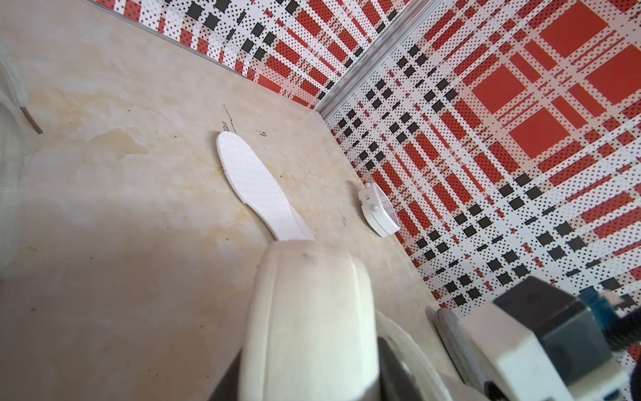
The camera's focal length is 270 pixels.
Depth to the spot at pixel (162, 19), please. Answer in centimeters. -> approx. 40.3 centimeters
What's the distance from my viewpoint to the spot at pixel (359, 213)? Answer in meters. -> approx. 0.534 meters
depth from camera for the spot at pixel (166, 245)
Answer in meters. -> approx. 0.210 meters
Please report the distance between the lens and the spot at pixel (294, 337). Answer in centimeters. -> approx. 7.0 centimeters
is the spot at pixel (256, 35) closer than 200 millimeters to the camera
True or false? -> false
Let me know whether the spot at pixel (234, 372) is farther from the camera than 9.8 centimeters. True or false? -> false
